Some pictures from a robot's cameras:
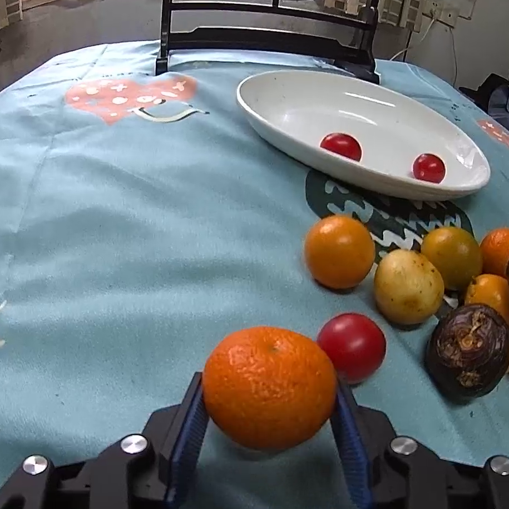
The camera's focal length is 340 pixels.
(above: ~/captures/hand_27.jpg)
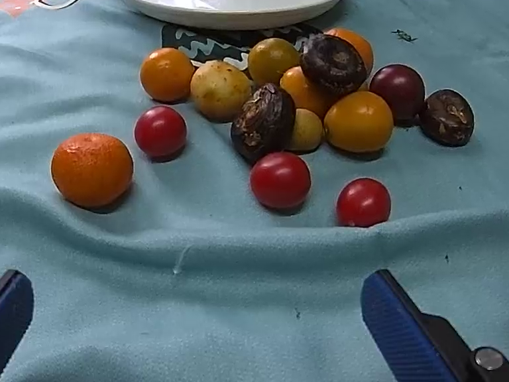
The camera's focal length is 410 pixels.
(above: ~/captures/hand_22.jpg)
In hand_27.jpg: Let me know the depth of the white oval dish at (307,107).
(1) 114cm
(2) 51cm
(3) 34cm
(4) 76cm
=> 3
